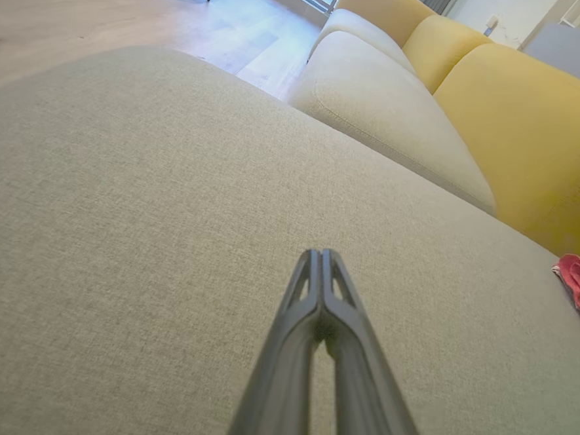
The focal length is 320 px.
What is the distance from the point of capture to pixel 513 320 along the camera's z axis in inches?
12.03

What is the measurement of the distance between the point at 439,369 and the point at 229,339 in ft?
0.529

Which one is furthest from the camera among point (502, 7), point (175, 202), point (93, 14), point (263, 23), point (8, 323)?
point (263, 23)

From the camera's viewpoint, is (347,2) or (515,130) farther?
(347,2)

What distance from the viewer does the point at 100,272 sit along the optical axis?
0.183 meters

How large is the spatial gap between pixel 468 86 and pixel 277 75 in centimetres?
94.8

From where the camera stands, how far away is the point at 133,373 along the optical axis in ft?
0.524

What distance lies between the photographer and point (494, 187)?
845 millimetres

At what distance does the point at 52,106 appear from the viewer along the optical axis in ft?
0.867

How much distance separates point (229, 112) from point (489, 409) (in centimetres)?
37.0

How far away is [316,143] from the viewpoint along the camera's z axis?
40.0 centimetres

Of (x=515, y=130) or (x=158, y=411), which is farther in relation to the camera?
(x=515, y=130)

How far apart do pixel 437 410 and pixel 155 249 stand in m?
0.219

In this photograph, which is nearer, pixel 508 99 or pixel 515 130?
pixel 515 130

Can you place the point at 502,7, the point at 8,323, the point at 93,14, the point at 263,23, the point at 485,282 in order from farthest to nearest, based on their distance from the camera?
the point at 263,23
the point at 502,7
the point at 93,14
the point at 485,282
the point at 8,323

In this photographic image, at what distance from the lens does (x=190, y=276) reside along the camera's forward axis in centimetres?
20.1

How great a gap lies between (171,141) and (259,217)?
10.2cm

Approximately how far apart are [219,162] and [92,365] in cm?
18.1

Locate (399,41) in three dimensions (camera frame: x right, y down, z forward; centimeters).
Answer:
(88.0, -141.9, 253.3)

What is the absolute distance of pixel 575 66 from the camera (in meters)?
1.171

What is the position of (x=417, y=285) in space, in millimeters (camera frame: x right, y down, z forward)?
(115, 62, 279)

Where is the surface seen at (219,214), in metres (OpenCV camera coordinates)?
(-0.052, -0.002, 0.243)

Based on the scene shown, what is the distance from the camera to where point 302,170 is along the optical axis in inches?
13.13
